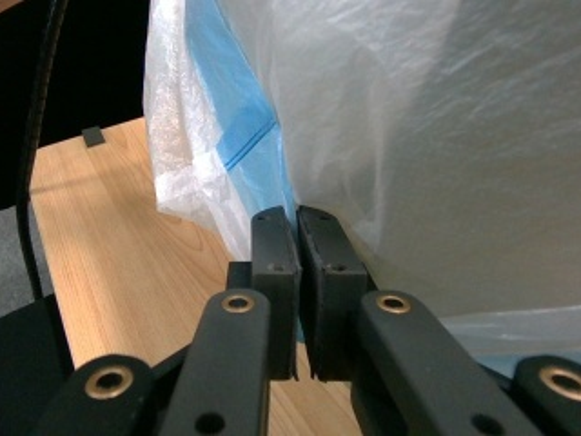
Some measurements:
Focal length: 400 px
I'm checking: pixel [278, 409] further than 0.1 m from the camera? Yes or no? -> yes
At what distance from the camera does pixel [229, 336] appear? Use m. No need to be exact. -> 0.06
Estimate the distance between the camera and pixel [287, 291]. Use m. No need to be exact. -> 0.08
0.17 m — is pixel [344, 300] closer than that to the camera? Yes or no? -> yes
So how far away from us is pixel [173, 275] in this picture? Use m. No need to be exact. -> 0.26
Work out whether pixel [362, 106] or pixel [49, 209] is the more distant one. -> pixel [49, 209]
So how far is pixel [362, 106] from pixel [173, 275]? Use m. No need to be exact. -> 0.21
